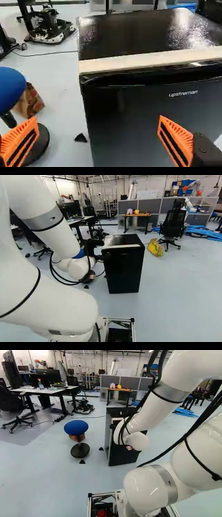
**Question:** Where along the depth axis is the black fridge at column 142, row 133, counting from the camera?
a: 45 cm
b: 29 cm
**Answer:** a

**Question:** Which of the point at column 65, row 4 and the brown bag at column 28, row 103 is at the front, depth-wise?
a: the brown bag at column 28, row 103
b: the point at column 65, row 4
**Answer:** a

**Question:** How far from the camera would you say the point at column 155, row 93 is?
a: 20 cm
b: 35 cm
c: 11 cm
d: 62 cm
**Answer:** b

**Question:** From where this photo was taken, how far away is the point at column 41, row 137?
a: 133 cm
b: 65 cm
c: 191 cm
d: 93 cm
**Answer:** d

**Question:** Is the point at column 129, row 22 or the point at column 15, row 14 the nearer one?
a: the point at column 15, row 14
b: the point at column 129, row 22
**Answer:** b

